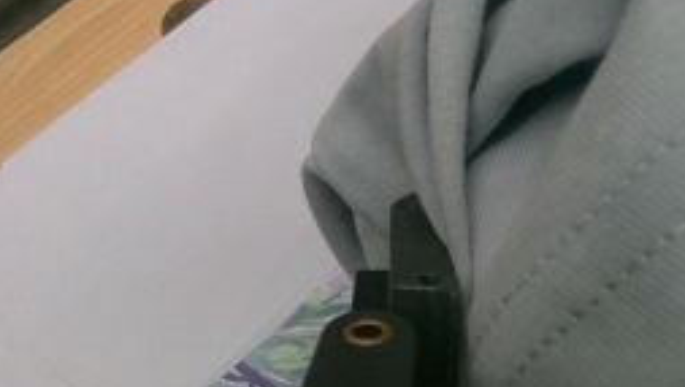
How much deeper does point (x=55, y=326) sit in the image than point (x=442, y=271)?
22.1 cm
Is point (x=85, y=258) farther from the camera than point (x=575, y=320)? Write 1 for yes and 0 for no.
1
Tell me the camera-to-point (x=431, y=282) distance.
8.4 cm
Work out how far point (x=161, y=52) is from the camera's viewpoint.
36.8 cm
